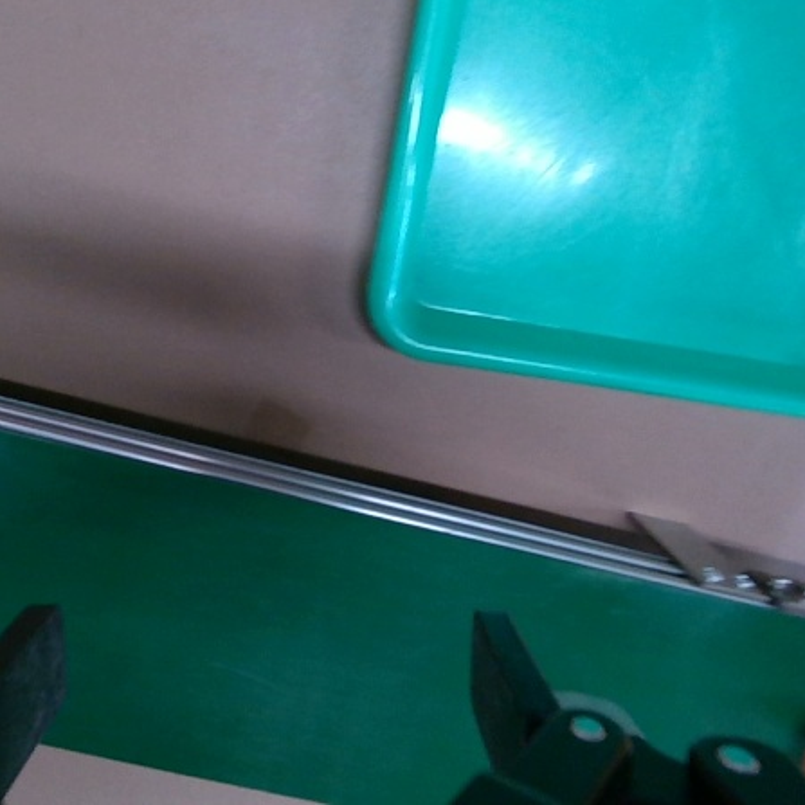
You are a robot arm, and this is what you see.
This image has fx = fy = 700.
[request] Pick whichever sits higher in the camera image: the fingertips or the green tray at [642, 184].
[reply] the green tray at [642, 184]
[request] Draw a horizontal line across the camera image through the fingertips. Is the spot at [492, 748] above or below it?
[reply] below
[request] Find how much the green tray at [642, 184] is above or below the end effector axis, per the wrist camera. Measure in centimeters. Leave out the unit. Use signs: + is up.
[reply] 12.8
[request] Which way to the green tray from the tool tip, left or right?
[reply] right
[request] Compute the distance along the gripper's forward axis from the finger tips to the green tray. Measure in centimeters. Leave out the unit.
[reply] 16.7
